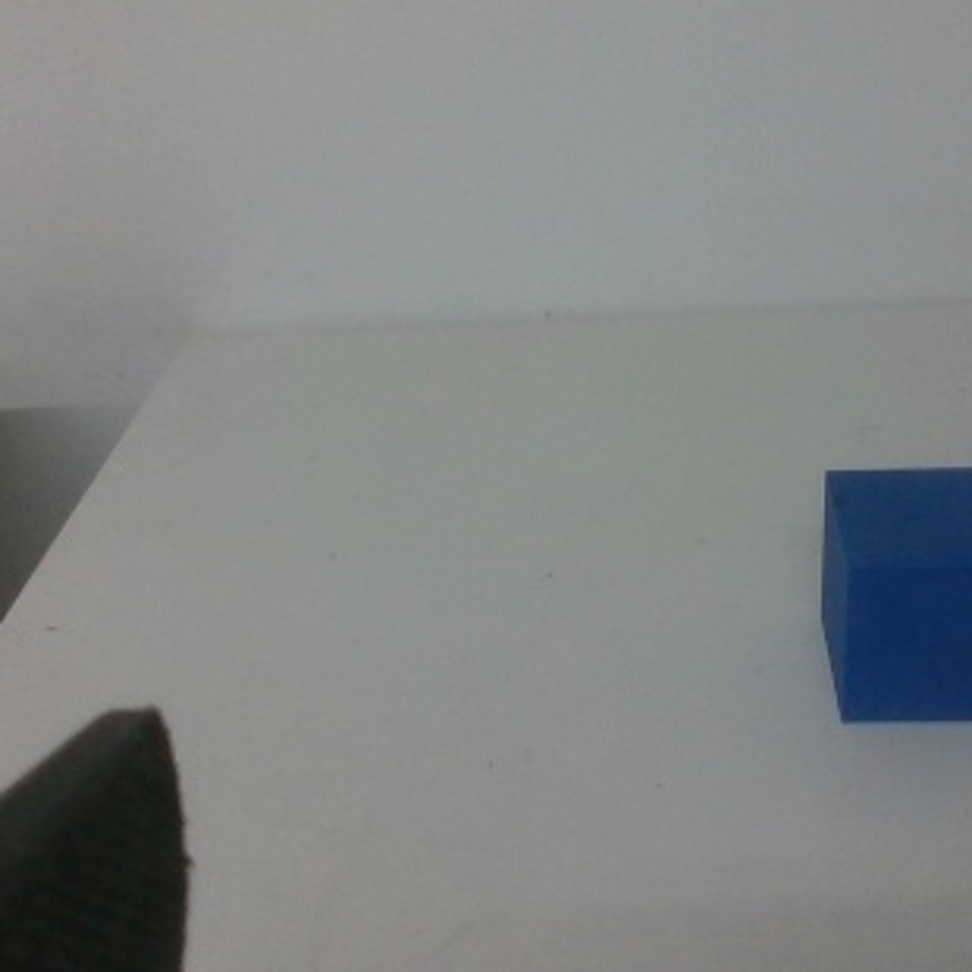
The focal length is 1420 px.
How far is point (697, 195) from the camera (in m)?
0.625
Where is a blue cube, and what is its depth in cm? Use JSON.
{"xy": [932, 597], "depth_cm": 36.6}
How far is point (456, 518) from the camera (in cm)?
50.0
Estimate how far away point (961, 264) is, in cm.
63.6
